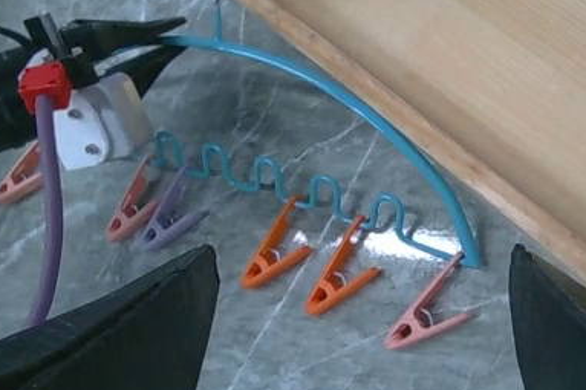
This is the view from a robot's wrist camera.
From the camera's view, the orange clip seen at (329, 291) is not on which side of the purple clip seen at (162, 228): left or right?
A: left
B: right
A
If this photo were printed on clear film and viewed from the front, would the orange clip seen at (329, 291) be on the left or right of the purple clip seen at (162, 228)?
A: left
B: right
B
